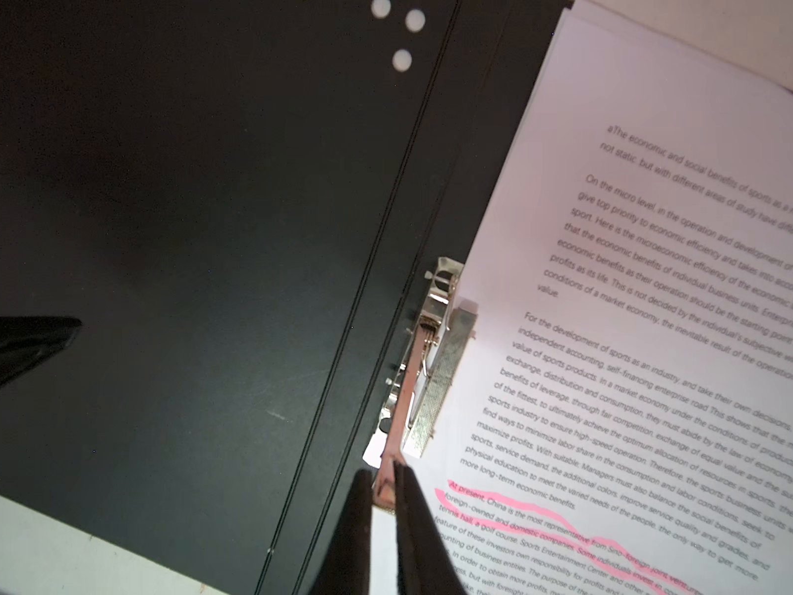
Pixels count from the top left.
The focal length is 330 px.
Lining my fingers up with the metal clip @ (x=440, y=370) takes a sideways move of 2.9 cm right.
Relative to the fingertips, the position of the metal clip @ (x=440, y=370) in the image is higher.
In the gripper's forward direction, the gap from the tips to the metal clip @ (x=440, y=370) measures 6.3 cm.
